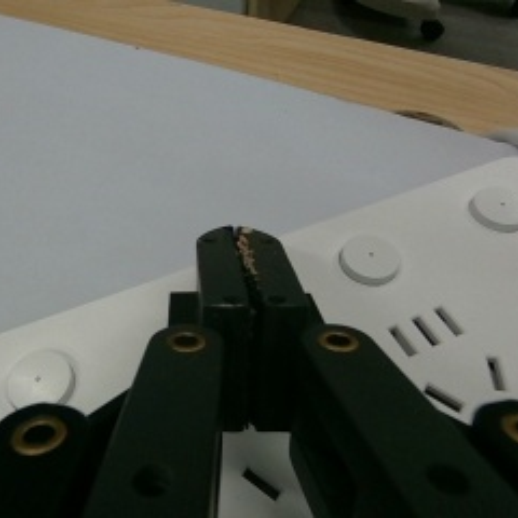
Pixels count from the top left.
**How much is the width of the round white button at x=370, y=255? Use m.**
0.015 m

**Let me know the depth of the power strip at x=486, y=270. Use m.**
0.115 m

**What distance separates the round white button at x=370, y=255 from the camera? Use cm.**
11.7 cm

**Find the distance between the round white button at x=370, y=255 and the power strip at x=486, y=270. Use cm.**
2.8 cm

